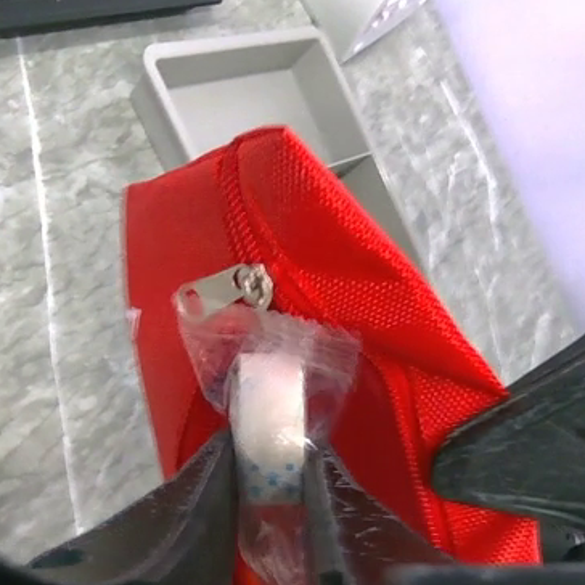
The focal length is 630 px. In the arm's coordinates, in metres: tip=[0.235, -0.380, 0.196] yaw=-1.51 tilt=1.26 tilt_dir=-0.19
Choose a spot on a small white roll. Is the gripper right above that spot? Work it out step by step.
Small white roll: at (269, 407)
Going straight down, the gripper lands at: (47, 495)
Offset right in the image ≈ -0.013 m (measured in the arm's xy plane; from this camera angle, the point appears right of the landing spot)
Offset up in the image ≈ 0.004 m
Image right, in the arm's axes = (cos(yaw), sin(yaw)) = (cos(-1.51), sin(-1.51)) = (0.061, -0.998)
Image up, in the arm's axes = (-sin(yaw), cos(yaw)) = (0.998, 0.061)
Move = offset right × image right + offset up × image up = -0.013 × (0.061, -0.998) + 0.004 × (0.998, 0.061) = (0.003, 0.013) m
Goal = tip + move = (0.235, -0.380) + (0.003, 0.013) = (0.238, -0.367) m
Length of the move = √(0.003² + 0.013²) = 0.013 m
Lined up (within 0.02 m)? 0.013 < 0.02, so yes
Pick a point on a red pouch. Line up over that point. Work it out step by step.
Red pouch: at (389, 341)
Going straight down, the gripper lands at: (47, 495)
Offset right in the image ≈ 0.004 m
Offset up in the image ≈ 0.018 m
Image right, in the arm's axes = (cos(yaw), sin(yaw)) = (cos(-1.51), sin(-1.51)) = (0.061, -0.998)
Image up, in the arm's axes = (-sin(yaw), cos(yaw)) = (0.998, 0.061)
Move = offset right × image right + offset up × image up = 0.004 × (0.061, -0.998) + 0.018 × (0.998, 0.061) = (0.018, -0.003) m
Goal = tip + move = (0.235, -0.380) + (0.018, -0.003) = (0.253, -0.383) m
Length of the move = √(0.018² + (-0.003)²) = 0.018 m
Lined up before the move (within 0.02 m)? 0.018 < 0.02, so yes
